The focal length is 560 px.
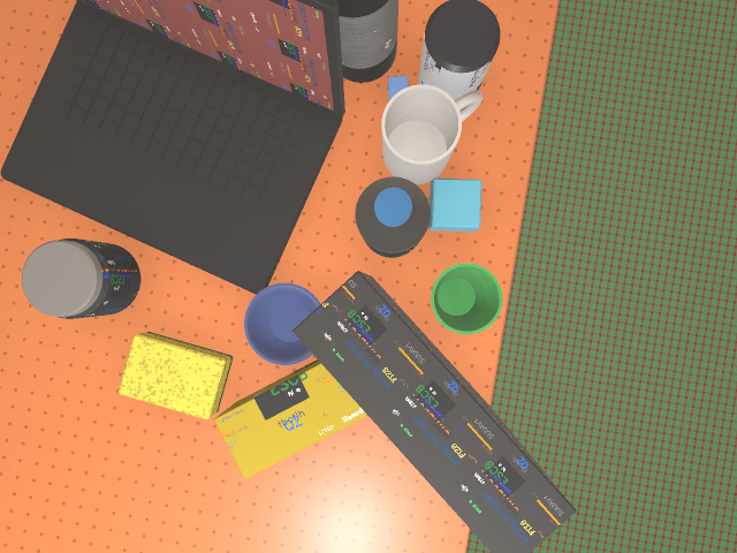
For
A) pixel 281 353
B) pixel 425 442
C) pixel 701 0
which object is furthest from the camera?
pixel 701 0

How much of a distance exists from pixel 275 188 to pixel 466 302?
0.238 m

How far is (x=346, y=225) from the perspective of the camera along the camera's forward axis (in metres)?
0.611

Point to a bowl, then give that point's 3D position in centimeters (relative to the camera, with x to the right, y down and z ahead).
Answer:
(279, 322), at (-9.7, 4.9, 60.8)

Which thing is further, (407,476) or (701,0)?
(701,0)

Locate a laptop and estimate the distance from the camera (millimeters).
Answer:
(188, 125), 606 millimeters

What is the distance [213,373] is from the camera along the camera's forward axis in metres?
0.581

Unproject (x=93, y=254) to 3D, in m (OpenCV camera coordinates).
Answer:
(-0.263, -0.021, 0.537)

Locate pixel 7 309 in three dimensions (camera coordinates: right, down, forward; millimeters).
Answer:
(-401, 36, 623)

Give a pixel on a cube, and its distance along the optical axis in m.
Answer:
[455,204], 0.559 m

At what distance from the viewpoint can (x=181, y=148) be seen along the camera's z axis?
1.987ft

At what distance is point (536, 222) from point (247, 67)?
101.4cm

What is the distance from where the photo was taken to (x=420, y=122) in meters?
0.605

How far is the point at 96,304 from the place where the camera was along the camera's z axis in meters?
0.542

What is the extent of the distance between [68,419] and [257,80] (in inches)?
16.77

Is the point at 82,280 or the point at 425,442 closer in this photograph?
the point at 425,442

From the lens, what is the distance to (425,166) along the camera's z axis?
0.516 m

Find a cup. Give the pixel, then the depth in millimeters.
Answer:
(466, 298), 601 millimeters

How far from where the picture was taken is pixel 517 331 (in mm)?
1427

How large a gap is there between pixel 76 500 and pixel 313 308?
33.9 cm

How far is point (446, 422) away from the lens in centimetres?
32.6
